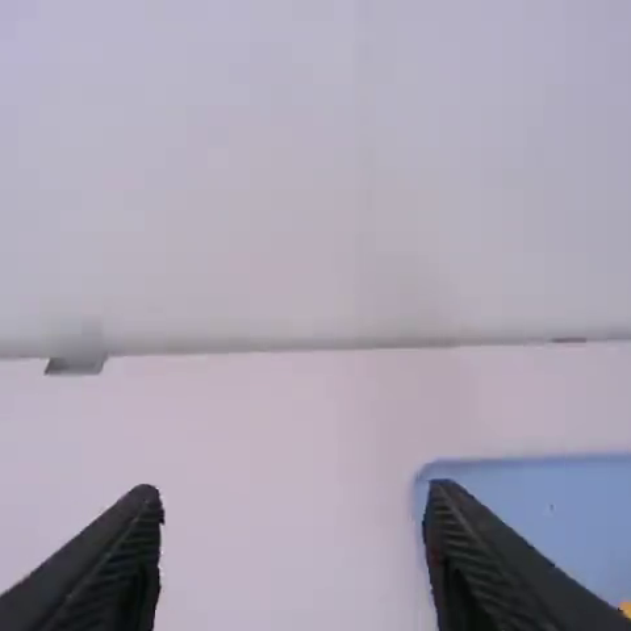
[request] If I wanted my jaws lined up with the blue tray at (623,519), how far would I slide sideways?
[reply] Maybe 27.0 centimeters to the right.
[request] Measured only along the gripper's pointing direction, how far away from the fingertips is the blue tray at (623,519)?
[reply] The blue tray at (623,519): 23.7 centimeters.
